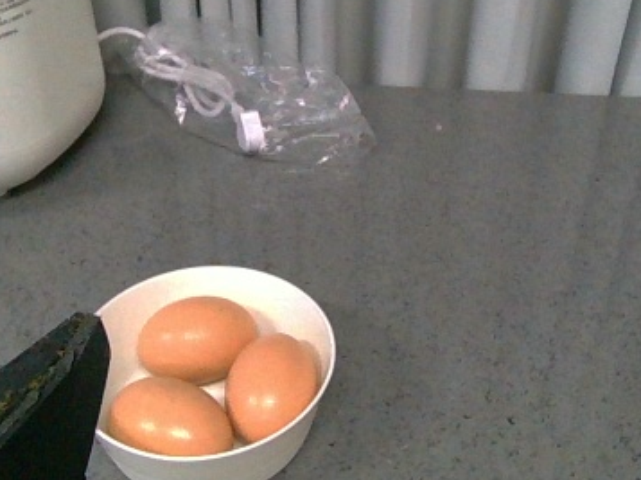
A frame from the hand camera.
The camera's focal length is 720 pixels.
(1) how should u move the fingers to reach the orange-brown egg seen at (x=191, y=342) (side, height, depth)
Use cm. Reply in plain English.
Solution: Approximately 7.3 centimetres to the left, 17.1 centimetres down and 18.0 centimetres forward.
